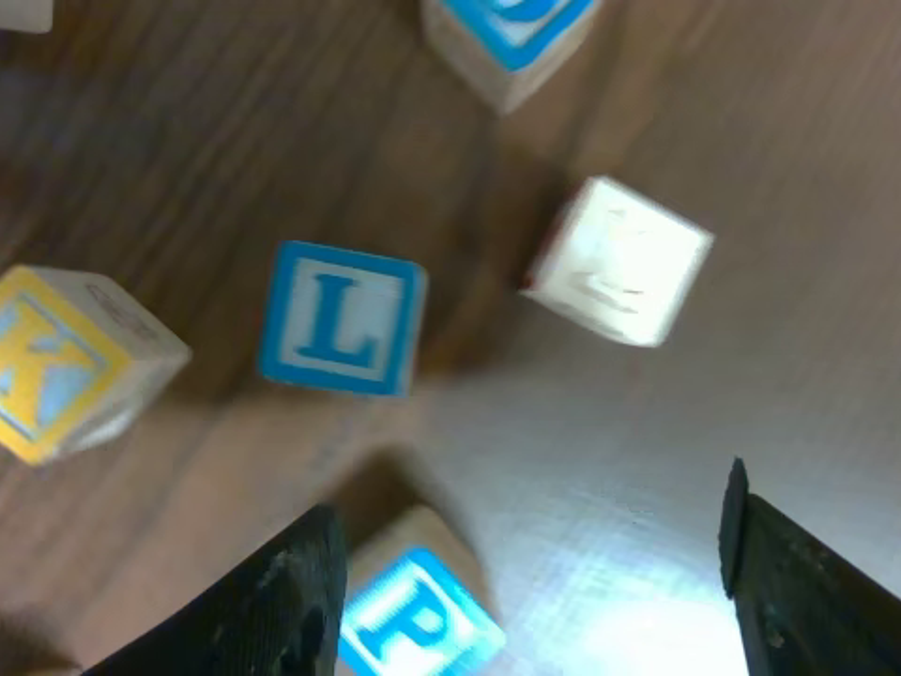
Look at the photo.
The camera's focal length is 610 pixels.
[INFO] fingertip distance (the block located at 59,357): 11 cm
